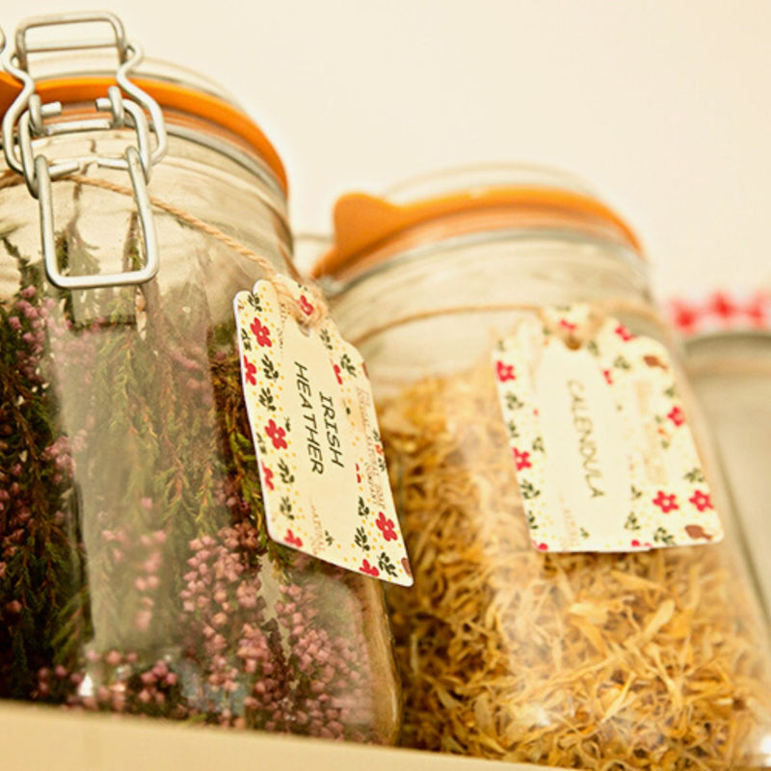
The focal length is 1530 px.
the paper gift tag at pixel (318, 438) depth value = 0.366 meters
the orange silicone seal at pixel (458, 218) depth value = 0.467 meters
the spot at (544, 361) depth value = 0.429 meters
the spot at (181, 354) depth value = 0.356 meters
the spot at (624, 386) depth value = 0.433 meters
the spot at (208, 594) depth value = 0.335 meters
